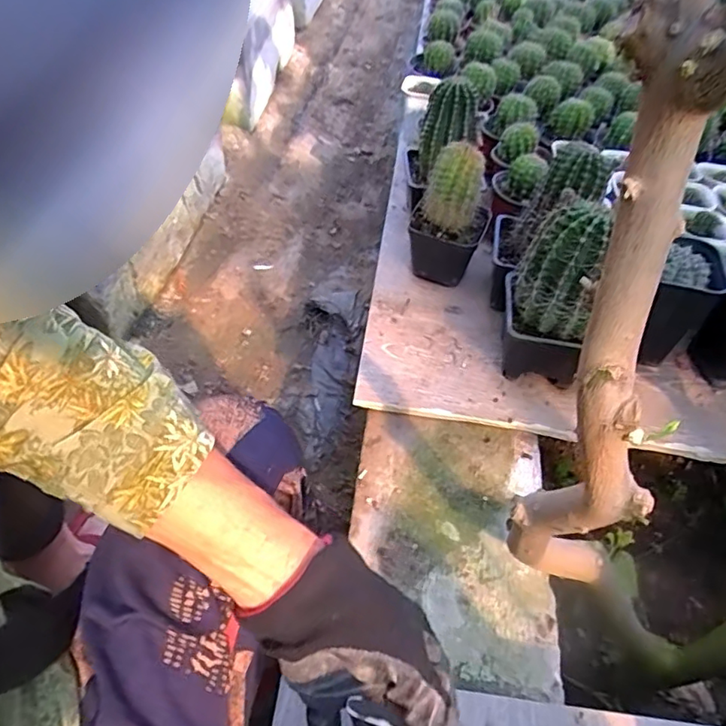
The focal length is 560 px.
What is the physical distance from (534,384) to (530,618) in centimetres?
27.2

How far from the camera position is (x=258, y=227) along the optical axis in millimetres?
1341

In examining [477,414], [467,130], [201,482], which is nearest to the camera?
[201,482]

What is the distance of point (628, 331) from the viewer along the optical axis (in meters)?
0.267

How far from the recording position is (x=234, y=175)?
5.049 ft

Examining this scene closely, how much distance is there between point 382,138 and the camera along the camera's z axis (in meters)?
1.766

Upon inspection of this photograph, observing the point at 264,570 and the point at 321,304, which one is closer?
the point at 264,570

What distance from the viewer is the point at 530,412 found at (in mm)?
643

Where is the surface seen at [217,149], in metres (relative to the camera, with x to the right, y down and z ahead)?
(-0.360, -0.529, 1.392)

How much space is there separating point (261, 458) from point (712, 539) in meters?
0.795

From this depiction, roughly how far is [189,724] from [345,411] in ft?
2.120

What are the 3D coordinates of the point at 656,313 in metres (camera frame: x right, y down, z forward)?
(0.328, -0.055, 0.628)

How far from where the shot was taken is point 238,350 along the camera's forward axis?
1057mm

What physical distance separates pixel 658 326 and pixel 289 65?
80.49 inches

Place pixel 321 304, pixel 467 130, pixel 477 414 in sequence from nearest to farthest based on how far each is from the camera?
pixel 477 414, pixel 467 130, pixel 321 304

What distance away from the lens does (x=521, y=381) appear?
2.212 feet

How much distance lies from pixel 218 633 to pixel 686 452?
54.7cm

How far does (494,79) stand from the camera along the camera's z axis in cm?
107.4

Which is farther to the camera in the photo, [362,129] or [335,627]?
[362,129]

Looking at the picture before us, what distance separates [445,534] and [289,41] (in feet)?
7.643

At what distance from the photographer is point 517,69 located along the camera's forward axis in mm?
1153

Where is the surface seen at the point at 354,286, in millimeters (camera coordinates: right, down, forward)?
(-18, -162, 1194)

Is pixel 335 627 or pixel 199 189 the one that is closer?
pixel 335 627
